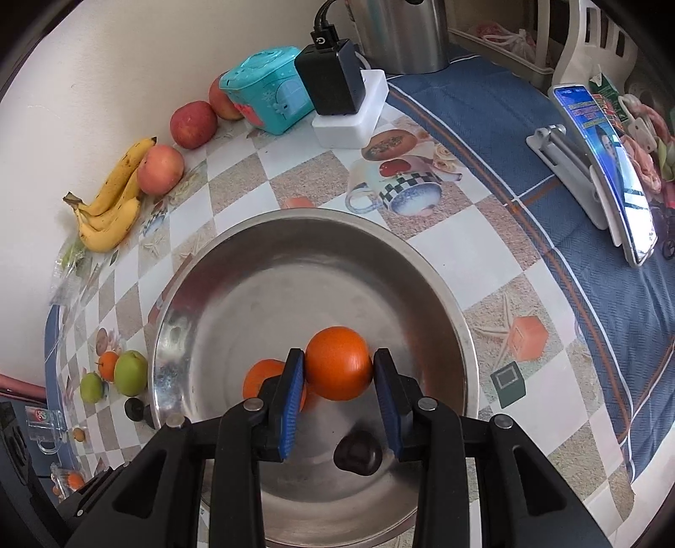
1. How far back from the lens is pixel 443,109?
201 mm
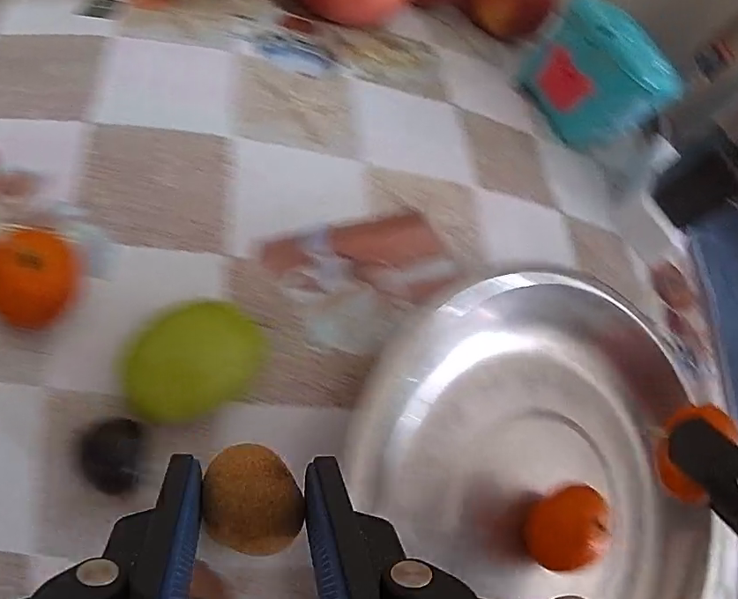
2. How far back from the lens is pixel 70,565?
147 mm
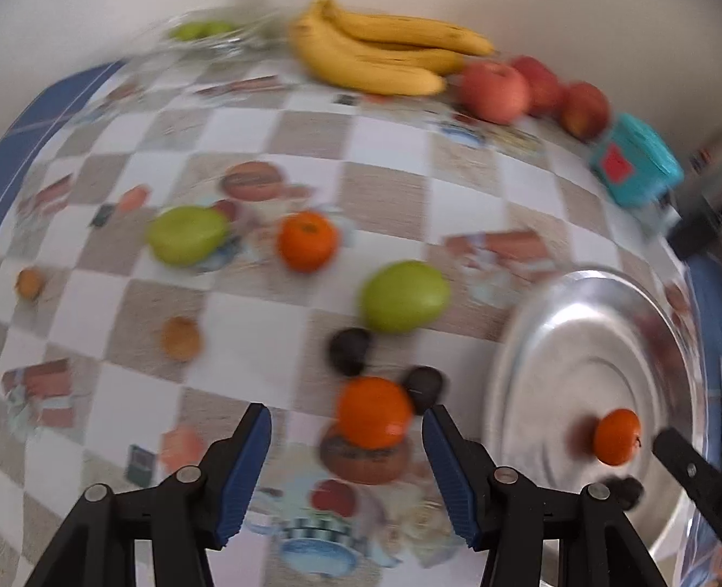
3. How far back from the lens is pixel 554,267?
232 mm
